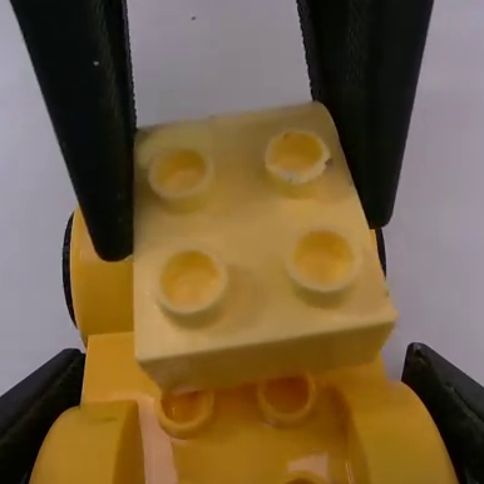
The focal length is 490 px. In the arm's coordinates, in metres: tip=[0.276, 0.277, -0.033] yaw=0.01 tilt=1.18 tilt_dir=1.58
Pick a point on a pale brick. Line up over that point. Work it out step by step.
Pale brick: pixel (247, 247)
Going straight down, the gripper lands at: (244, 375)
Offset right in the image: about 0.001 m
Offset up in the image: about 0.004 m
Image right, in the arm's axes = (cos(yaw), sin(yaw)) = (cos(0.01), sin(0.01)) = (1.000, 0.010)
Image up, in the arm's axes = (-sin(yaw), cos(yaw)) = (-0.010, 1.000)
Move = offset right * image right + offset up * image up = 0.001 * (1.000, 0.010) + 0.004 * (-0.010, 1.000) = (0.001, 0.004) m
New position = tip + move = (0.276, 0.277) + (0.001, 0.004) = (0.277, 0.281) m
Distance to move = sqrt(0.001^2 + 0.004^2) = 0.004 m
Lined up to begin with (within 0.02 m)? 0.004 < 0.02, so yes
